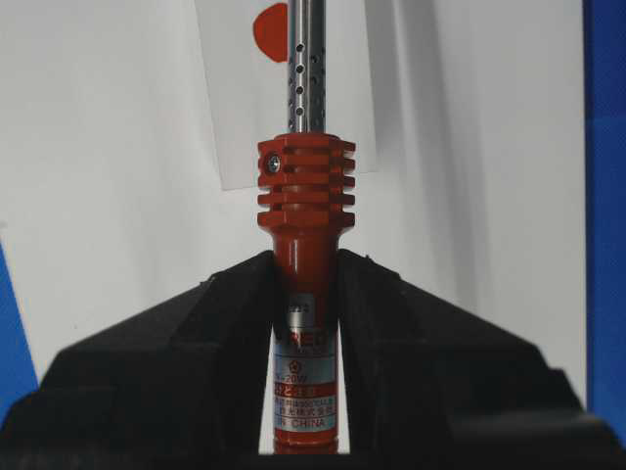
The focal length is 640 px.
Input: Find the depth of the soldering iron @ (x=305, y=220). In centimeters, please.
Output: 15.3 centimeters
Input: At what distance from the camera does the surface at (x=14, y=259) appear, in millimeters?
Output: 245 millimeters
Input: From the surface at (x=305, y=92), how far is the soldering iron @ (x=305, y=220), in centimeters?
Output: 3.2 centimeters
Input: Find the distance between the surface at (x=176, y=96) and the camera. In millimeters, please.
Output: 234 millimeters
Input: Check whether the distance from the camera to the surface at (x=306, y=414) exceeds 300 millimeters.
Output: nope
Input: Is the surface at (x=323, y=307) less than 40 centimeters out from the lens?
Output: yep
